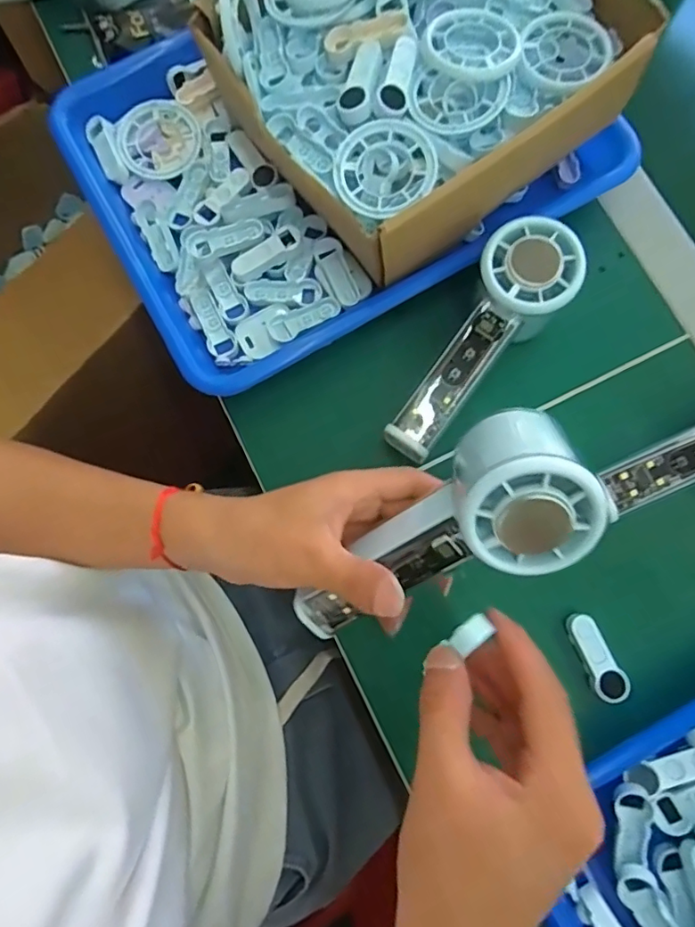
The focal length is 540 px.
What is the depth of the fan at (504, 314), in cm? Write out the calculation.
Opposite edges: (574, 232), (384, 438)
Physical span ≈ 17.3 cm
Apparent span = √((574 − 384)² + (438 − 232)²) = 280 px
Distance = focal length × physical span / apparent span = 540 × 17.3 / 280 = 33.4 cm
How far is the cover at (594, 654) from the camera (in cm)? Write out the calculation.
Opposite edges: (570, 615), (622, 703)
Physical span ≈ 5.9 cm
Apparent span = √((622 − 570)² + (703 − 615)²) = 102 px
Distance = focal length × physical span / apparent span = 540 × 5.9 / 102 = 31.2 cm
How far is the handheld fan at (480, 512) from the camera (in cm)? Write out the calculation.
Opposite edges: (319, 638), (552, 419)
Physical span ≈ 16.1 cm
Apparent span = √((552 − 319)² + (638 − 419)²) = 320 px
Distance = focal length × physical span / apparent span = 540 × 16.1 / 320 = 27.2 cm
